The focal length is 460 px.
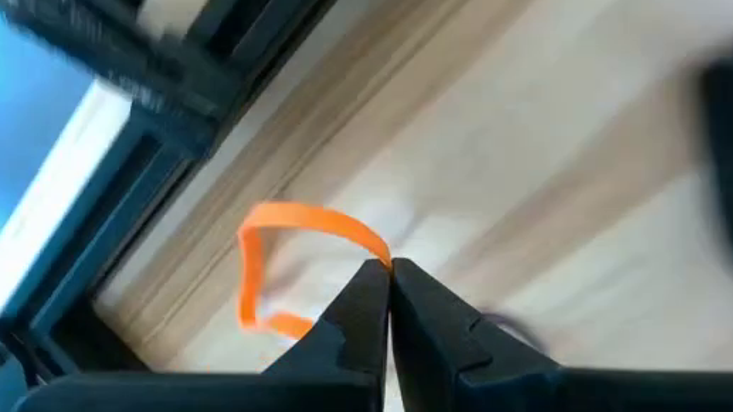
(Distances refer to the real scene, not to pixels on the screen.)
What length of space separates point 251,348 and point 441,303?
0.104 meters

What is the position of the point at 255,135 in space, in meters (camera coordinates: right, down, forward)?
(-0.034, -0.022, 0.139)

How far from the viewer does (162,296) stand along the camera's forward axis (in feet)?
0.545

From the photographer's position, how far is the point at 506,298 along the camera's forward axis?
0.135 metres

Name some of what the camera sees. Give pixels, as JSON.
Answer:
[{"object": "orange rubber band", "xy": [289, 248]}]

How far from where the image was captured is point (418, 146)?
12.9cm

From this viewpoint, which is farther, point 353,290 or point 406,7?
point 406,7

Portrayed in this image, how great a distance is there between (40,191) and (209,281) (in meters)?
0.062

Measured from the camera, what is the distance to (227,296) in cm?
15.9

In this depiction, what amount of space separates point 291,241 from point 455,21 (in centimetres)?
8.0

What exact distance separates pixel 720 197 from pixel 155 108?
14.0 cm

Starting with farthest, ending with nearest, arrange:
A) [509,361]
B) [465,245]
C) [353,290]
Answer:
[465,245] → [353,290] → [509,361]

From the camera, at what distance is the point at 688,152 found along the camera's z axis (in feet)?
0.374

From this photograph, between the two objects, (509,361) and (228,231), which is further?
(228,231)

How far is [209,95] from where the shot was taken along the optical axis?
0.114 meters

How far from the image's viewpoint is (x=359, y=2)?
0.122 meters

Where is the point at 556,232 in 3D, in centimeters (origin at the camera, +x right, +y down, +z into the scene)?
(5.2, 0.7, 12.7)

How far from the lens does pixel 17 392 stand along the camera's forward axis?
16.5 cm
